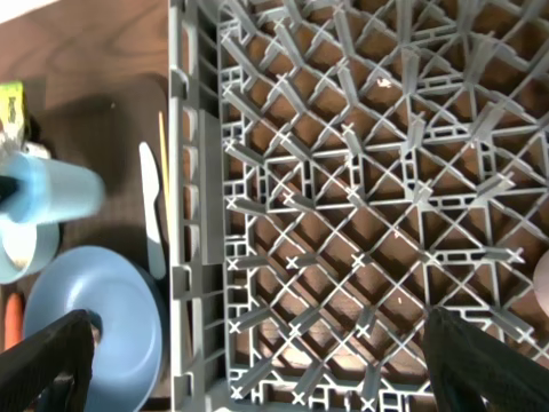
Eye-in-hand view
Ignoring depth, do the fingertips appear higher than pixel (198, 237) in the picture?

no

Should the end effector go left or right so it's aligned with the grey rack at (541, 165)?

right

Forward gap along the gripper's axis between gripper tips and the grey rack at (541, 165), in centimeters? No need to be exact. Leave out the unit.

23

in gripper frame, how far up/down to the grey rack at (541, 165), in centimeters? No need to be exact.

down by 3

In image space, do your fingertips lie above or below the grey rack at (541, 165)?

below

